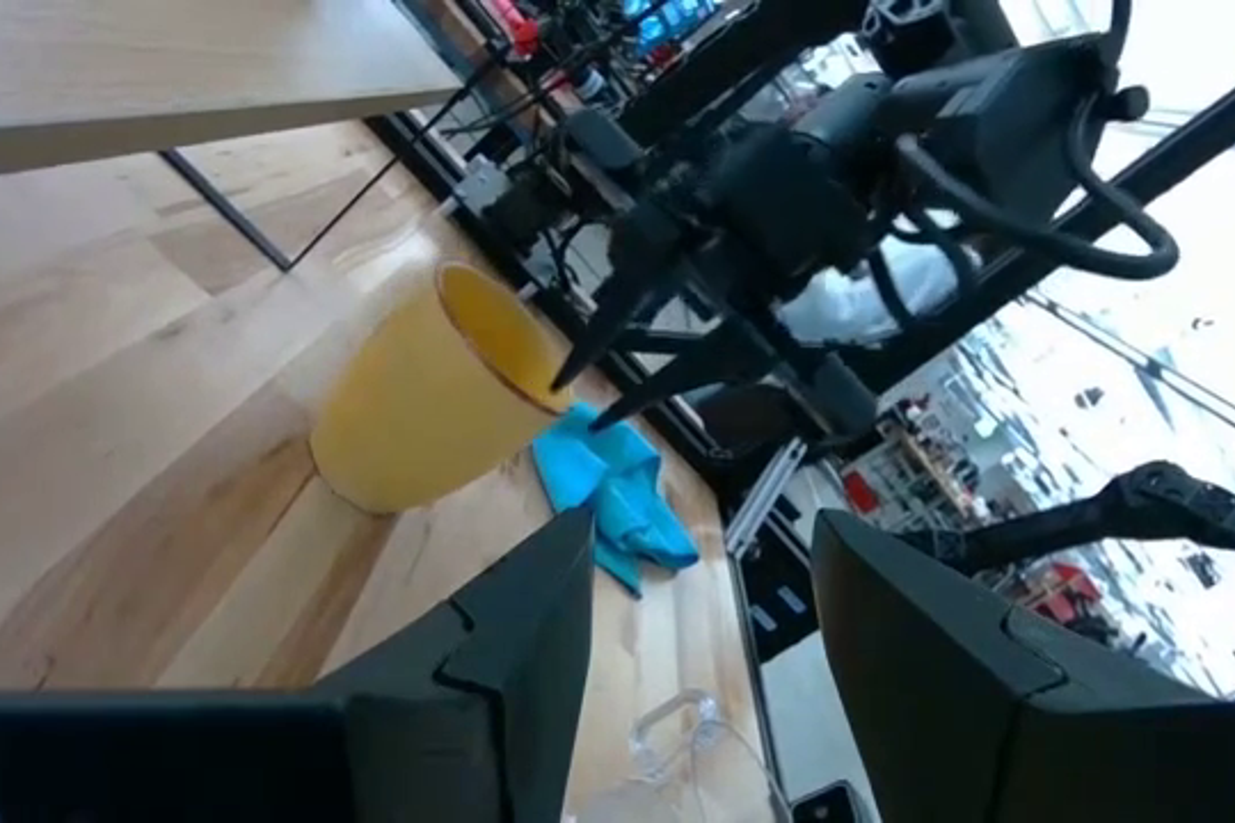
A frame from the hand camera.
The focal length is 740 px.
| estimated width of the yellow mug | 7.2 cm. |
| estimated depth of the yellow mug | 29.0 cm. |
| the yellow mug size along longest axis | 12.2 cm. |
